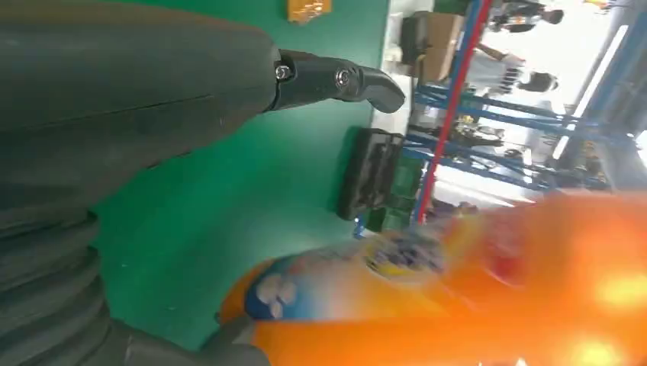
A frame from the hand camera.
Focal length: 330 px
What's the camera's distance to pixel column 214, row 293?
47.7 cm

